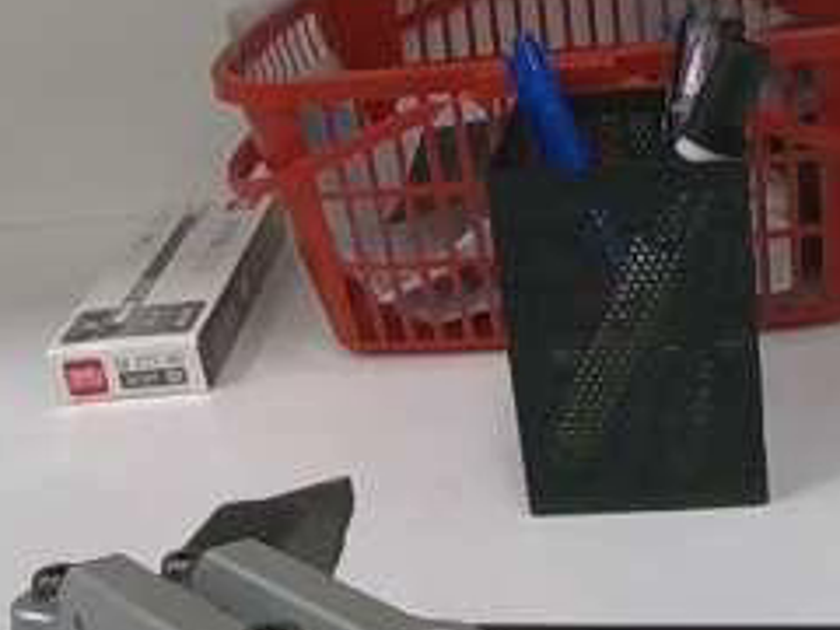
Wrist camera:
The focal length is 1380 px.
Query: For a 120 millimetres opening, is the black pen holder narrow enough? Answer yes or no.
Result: Yes.
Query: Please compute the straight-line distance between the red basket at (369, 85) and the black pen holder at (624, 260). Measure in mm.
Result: Roughly 123 millimetres.
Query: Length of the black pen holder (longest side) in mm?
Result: Maybe 128 millimetres.
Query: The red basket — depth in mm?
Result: Its depth is about 448 millimetres.
